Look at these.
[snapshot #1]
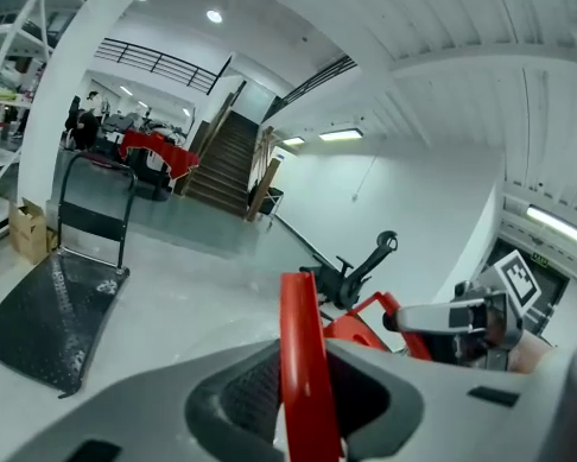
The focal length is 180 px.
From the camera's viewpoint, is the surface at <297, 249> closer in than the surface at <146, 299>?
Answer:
No.
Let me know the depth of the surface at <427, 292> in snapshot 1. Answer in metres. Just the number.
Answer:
1.56
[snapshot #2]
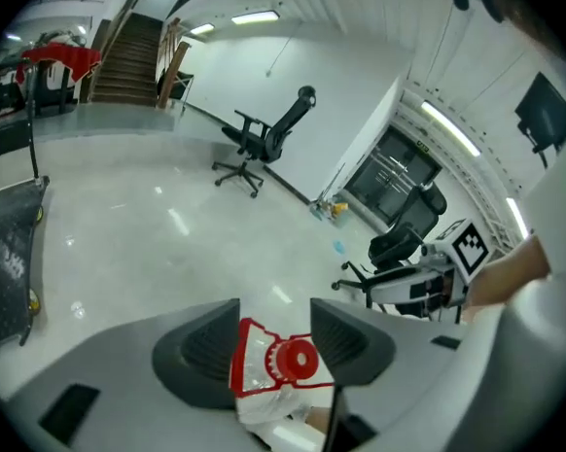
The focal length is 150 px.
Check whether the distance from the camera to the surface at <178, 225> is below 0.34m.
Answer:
No.
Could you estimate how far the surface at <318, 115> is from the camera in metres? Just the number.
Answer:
1.75
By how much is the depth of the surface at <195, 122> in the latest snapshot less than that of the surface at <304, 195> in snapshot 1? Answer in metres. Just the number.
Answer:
2.69
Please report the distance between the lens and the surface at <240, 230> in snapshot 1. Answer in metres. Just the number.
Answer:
2.72
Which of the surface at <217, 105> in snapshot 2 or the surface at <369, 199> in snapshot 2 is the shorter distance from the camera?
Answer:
surface at <217, 105> in snapshot 2
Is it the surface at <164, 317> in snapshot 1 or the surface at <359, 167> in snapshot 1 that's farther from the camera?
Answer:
surface at <359, 167> in snapshot 1
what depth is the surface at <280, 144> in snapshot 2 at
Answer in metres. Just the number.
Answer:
1.29
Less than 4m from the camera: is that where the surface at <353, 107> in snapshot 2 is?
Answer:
Yes.
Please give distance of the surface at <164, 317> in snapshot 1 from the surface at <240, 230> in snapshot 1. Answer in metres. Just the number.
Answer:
1.82
